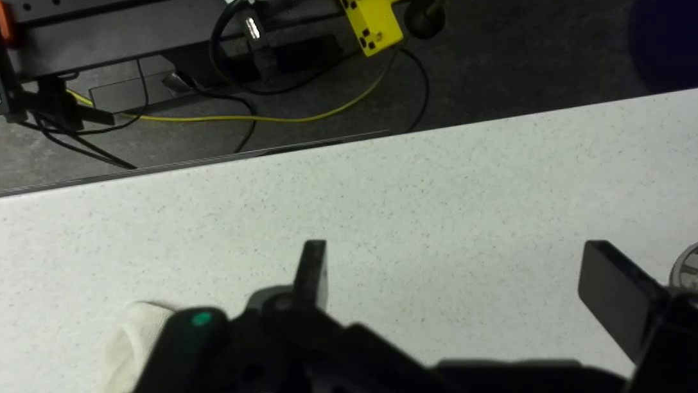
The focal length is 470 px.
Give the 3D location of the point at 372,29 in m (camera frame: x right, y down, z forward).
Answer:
(0.022, -0.153, 0.431)

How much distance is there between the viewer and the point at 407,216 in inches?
16.80

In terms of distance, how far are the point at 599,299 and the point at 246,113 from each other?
1.21 meters

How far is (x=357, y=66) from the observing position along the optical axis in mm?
1291

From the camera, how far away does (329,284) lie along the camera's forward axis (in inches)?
16.76

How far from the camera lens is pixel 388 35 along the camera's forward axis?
43.5 centimetres

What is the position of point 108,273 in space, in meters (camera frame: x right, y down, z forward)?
(-0.203, 0.065, 0.405)

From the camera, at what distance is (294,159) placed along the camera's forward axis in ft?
1.35

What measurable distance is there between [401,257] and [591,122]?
0.719 ft

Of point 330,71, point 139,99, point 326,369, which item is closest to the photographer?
point 326,369

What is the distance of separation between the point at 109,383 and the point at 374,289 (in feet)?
0.79

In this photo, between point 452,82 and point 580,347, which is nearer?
point 580,347

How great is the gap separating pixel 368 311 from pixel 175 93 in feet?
3.10

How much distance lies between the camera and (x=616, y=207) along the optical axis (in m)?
0.45

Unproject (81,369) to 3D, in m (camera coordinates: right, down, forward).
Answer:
(-0.228, 0.148, 0.410)

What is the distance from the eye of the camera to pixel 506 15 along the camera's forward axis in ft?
4.34

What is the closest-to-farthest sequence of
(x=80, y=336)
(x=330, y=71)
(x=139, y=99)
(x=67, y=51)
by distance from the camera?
(x=80, y=336)
(x=67, y=51)
(x=139, y=99)
(x=330, y=71)

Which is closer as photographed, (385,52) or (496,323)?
(496,323)

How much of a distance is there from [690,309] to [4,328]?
476mm

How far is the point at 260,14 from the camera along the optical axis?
0.45 metres

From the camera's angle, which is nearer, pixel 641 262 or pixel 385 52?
pixel 641 262

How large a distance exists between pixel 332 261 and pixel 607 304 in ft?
0.98

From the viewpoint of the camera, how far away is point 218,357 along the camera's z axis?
100 millimetres
